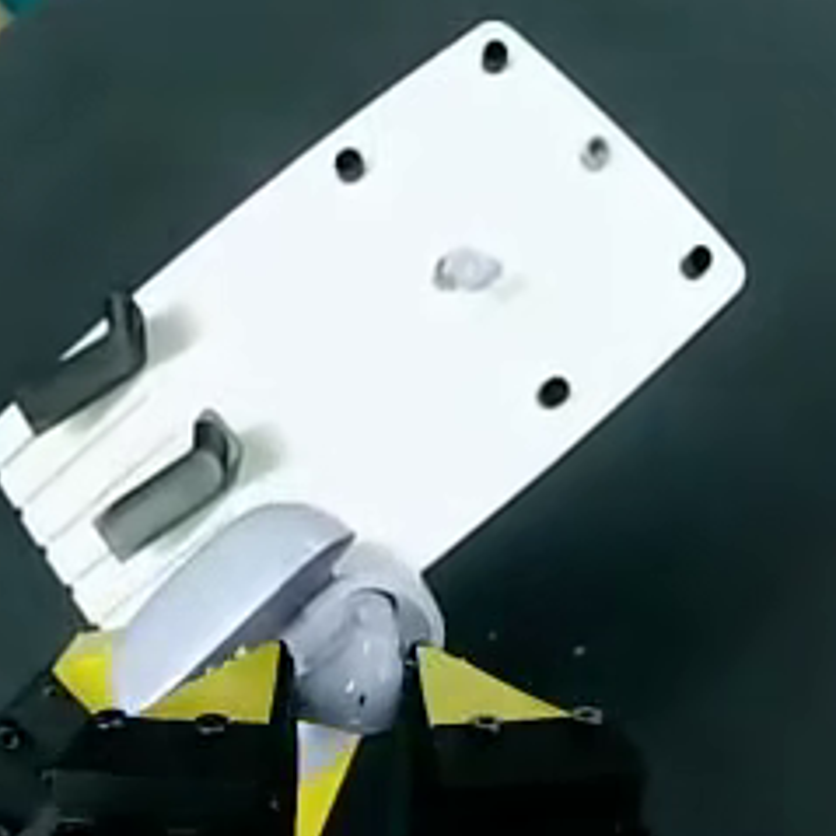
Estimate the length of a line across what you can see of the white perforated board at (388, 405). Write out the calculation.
True size ~ 15.8 cm
Opposite edges: (230, 213), (481, 518)
Apparent size = sqrt((481 - 230)**2 + (518 - 213)**2) = 395 px
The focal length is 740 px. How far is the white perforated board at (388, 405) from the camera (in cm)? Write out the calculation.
Depth = focal length * true size / apparent size = 740 * 15.8 / 395 = 29.6 cm
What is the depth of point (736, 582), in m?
0.259
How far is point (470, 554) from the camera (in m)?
0.274
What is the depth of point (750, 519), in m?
0.262
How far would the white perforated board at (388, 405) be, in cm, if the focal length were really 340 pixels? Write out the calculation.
Depth = focal length * true size / apparent size = 340 * 15.8 / 395 = 13.6 cm
